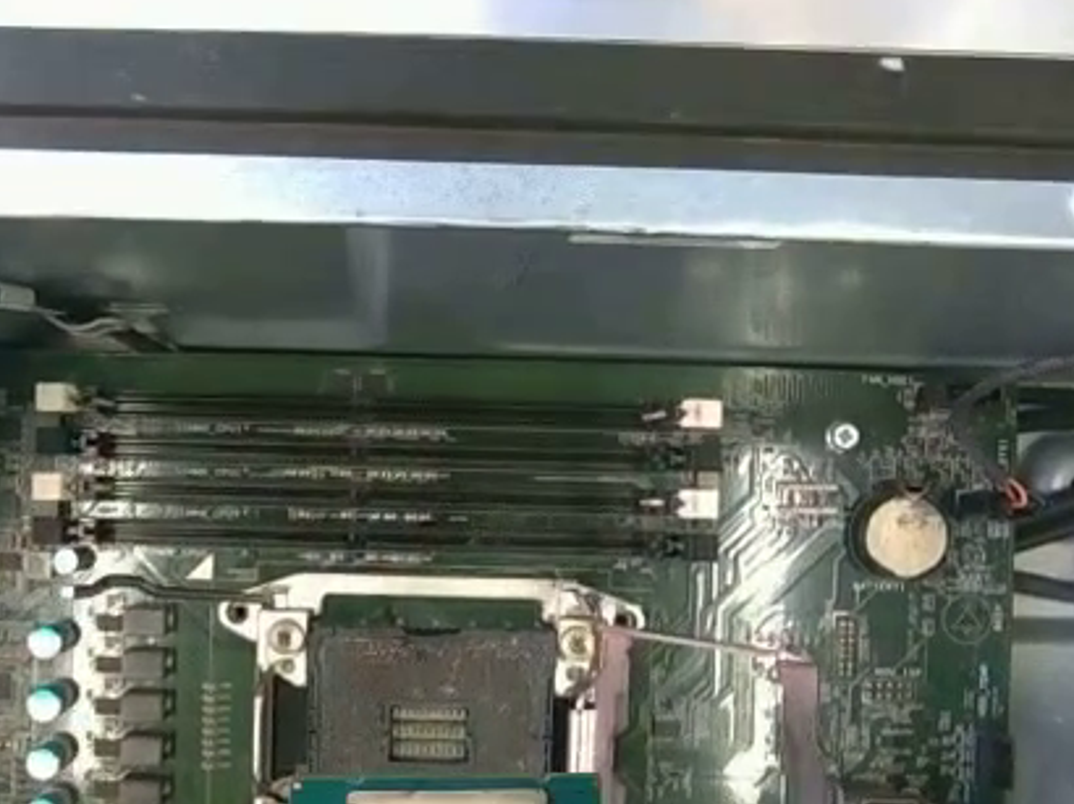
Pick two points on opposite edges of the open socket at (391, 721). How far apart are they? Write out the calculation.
True size ≈ 9.0 cm
Edges: (255, 721), (627, 721)
Size in pixels = 627 − 255 = 372 px
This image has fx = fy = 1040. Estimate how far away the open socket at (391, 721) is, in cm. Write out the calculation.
Distance = focal length × true size ÷ size in pixels = 1040 × 9.0 ÷ 372 = 25.2 cm
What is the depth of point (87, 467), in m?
0.243
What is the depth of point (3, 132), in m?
0.103
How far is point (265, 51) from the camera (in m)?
0.102
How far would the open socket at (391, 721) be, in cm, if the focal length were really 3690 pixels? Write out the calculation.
Distance = focal length × true size ÷ size in pixels = 3690 × 9.0 ÷ 372 = 89.3 cm
